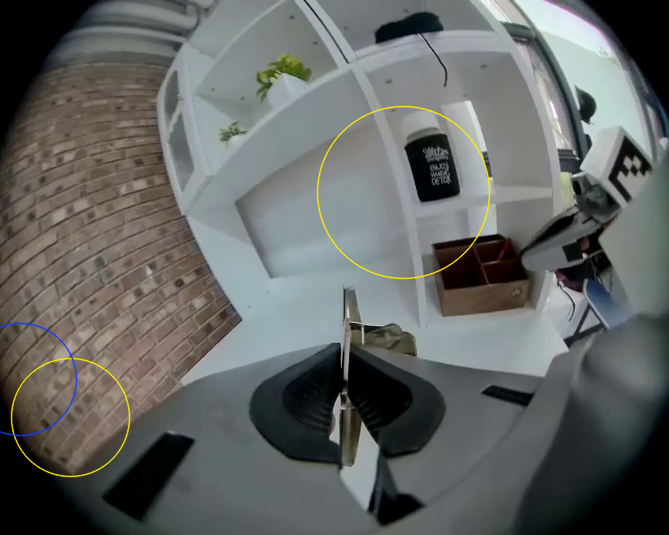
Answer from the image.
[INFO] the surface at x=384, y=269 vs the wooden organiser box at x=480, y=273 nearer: the wooden organiser box at x=480, y=273
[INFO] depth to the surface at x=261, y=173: 48 centimeters
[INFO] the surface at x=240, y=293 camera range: 62 centimeters
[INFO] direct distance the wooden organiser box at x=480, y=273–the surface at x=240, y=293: 81 centimeters
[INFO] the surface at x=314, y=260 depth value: 71 centimeters
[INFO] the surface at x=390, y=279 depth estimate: 53 centimeters
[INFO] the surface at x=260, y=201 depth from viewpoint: 66 centimeters
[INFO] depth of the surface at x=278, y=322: 52 centimeters
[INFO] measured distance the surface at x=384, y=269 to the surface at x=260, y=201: 62 centimeters
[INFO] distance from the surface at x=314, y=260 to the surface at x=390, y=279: 35 centimeters
